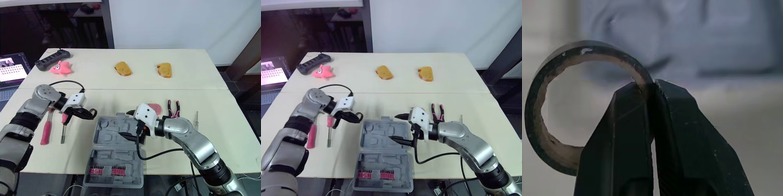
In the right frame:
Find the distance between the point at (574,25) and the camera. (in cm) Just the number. 14.9
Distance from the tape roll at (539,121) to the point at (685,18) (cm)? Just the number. 10.4
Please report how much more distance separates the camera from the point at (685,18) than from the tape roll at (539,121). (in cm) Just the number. 7.6
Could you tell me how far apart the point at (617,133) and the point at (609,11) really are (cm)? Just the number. 9.9
